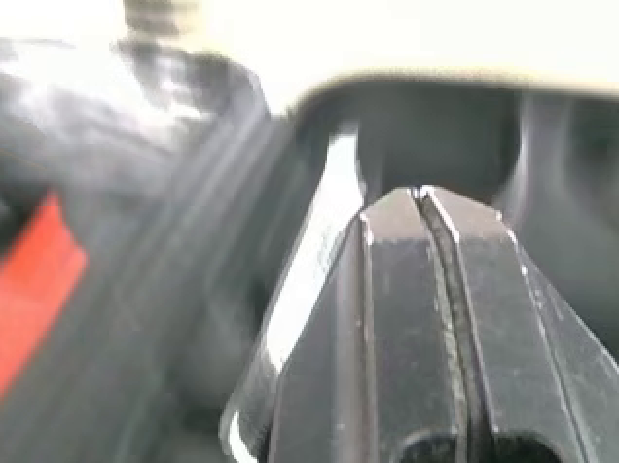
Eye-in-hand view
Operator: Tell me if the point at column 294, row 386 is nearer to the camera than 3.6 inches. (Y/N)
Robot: Y.
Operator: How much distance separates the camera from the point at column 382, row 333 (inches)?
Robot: 2.6
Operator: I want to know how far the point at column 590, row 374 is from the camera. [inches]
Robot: 2.5
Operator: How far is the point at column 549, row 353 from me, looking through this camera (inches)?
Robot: 2.5
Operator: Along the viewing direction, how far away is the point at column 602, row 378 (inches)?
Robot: 2.5
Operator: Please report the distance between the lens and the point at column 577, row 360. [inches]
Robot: 2.5
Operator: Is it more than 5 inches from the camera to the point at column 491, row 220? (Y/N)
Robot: N.
